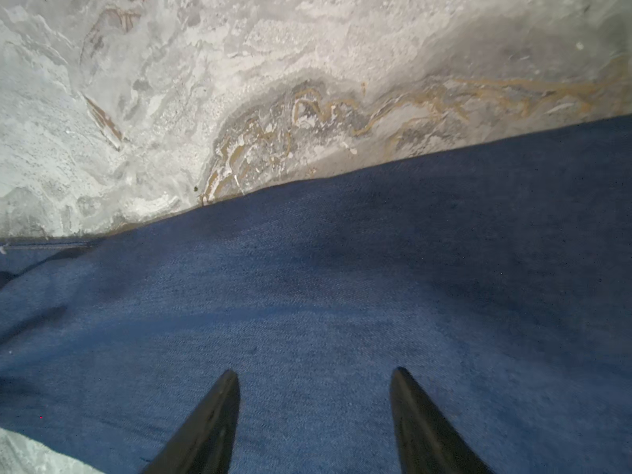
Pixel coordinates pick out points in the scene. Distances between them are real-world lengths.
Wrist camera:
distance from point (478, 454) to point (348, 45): 8.4 in.
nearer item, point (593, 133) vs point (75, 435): Point (593, 133).
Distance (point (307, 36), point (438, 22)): 2.8 in.
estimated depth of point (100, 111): 8.0 in.
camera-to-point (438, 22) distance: 5.2 in.
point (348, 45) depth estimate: 5.7 in.
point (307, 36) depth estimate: 6.0 in.
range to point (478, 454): 5.4 in.
